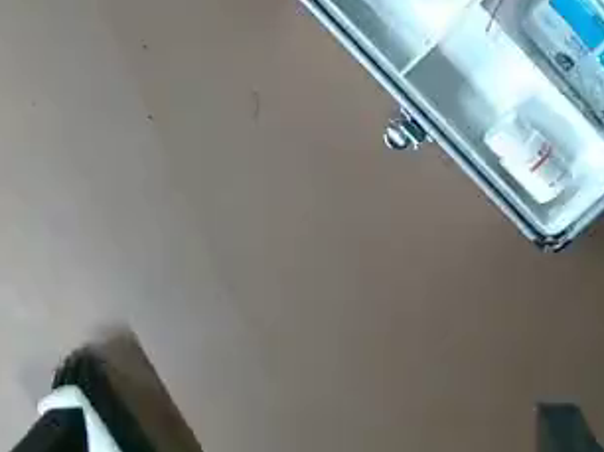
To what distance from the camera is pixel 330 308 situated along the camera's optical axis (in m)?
0.645

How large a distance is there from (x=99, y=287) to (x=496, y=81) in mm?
369

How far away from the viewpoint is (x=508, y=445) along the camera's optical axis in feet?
2.173

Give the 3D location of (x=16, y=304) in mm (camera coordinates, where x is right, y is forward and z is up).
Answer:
(-239, 672, -65)

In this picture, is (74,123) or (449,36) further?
(74,123)

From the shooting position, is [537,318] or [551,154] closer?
[551,154]

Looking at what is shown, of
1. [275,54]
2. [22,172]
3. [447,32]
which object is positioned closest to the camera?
[447,32]

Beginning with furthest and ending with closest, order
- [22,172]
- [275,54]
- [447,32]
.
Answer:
[22,172]
[275,54]
[447,32]

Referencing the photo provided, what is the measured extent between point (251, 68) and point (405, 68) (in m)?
0.157

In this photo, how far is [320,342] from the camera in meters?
0.654

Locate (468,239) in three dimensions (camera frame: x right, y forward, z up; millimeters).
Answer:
(136, 619, -11)

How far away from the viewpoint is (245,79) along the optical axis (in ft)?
1.976

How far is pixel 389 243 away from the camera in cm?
62.6

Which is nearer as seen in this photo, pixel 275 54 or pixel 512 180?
pixel 512 180

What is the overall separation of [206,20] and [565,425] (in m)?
0.519

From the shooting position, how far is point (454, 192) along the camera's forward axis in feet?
2.000

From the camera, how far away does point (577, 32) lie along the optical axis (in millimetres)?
482

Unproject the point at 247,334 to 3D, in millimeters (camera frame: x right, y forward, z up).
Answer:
(-44, 659, -90)

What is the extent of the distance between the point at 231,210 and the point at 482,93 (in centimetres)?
23.0

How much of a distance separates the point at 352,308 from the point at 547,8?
29.2 cm

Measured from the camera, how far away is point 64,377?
0.659m

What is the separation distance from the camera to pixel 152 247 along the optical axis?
647 millimetres
